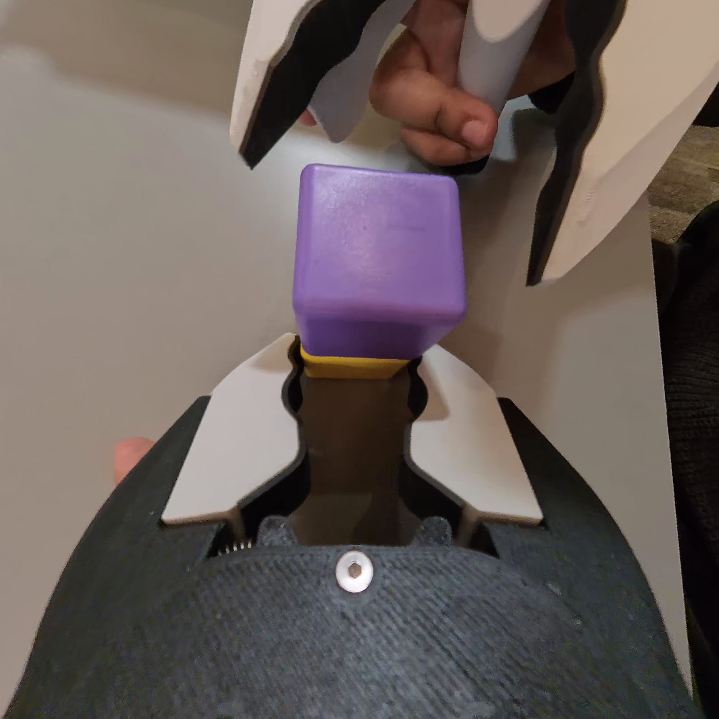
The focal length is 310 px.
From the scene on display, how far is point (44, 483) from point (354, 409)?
0.426ft

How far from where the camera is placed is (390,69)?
0.133 metres

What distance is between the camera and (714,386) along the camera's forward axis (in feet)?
0.619

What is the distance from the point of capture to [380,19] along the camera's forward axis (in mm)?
99

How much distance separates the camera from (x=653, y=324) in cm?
17.9

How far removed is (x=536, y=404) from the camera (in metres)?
0.160

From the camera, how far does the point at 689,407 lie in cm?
19.2

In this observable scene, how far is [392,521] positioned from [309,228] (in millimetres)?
125

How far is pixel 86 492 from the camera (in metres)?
0.127

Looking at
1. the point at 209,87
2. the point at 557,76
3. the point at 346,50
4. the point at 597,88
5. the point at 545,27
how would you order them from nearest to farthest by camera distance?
the point at 597,88, the point at 346,50, the point at 545,27, the point at 557,76, the point at 209,87

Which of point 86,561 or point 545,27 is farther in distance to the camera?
point 545,27

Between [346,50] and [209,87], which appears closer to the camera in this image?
[346,50]

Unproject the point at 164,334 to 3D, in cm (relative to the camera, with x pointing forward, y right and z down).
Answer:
(14.6, -9.1, -1.2)

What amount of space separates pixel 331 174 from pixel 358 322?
1.50 inches

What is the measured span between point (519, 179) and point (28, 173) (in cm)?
26.9

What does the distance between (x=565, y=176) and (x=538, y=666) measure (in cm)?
8.5

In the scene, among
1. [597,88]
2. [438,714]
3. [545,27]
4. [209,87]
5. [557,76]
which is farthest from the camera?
[209,87]

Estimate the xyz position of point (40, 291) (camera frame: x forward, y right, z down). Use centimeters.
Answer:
(14.3, -14.7, -3.1)

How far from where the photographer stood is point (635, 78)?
6.1 centimetres

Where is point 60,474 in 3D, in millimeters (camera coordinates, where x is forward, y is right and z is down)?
(127, -123, 47)

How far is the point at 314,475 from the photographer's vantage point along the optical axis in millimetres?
139

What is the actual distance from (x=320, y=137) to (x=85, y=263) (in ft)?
0.465

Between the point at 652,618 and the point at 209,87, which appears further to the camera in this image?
the point at 209,87
